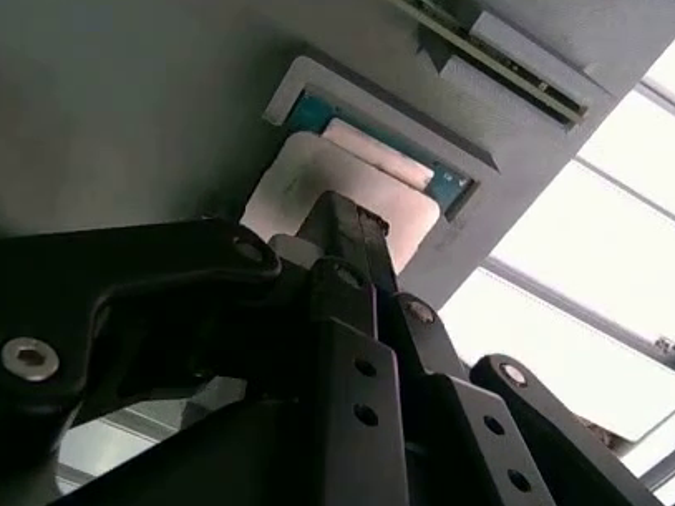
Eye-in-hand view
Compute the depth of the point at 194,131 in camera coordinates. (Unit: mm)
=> 167 mm
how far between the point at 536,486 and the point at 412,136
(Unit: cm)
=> 9.1 cm
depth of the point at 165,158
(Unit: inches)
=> 6.7 in
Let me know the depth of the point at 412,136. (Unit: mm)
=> 157 mm
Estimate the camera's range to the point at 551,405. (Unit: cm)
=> 11.7 cm
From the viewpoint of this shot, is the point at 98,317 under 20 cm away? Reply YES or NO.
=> YES
